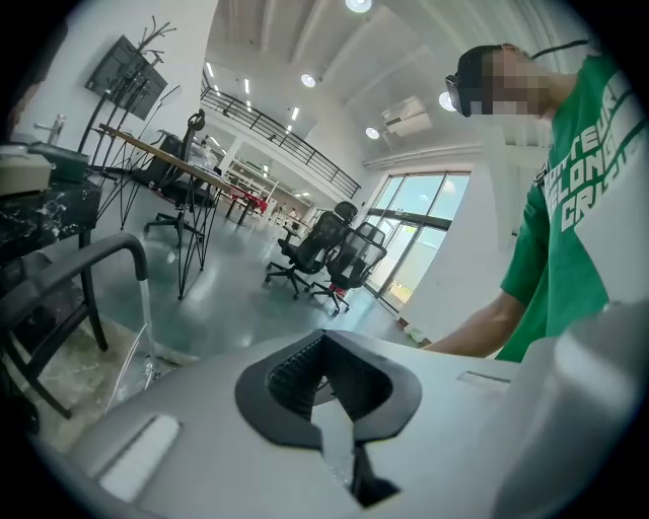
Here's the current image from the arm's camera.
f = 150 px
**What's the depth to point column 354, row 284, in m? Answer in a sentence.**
It's 1.82 meters away.

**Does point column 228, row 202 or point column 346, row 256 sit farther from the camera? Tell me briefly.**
Probably point column 228, row 202.

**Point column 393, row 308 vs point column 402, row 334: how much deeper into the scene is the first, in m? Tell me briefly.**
About 1.11 meters further away.

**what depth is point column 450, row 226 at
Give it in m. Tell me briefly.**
Around 2.85 meters.

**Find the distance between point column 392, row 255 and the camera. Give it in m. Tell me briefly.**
Approximately 4.41 meters.

